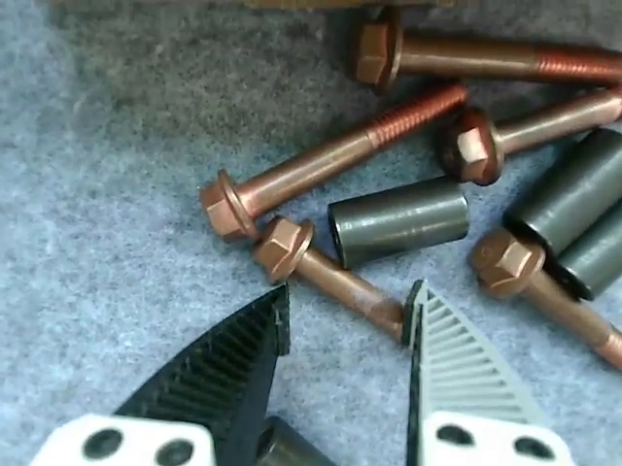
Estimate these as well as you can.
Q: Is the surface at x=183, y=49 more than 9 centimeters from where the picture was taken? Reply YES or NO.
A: YES
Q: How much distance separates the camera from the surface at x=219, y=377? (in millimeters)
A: 91 millimeters
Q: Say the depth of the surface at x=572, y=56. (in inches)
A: 4.3 inches
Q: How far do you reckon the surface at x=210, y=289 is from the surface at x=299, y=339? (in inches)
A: 1.2 inches
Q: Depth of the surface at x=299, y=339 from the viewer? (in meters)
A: 0.129 meters
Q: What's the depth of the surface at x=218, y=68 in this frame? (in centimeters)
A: 11.2 centimeters
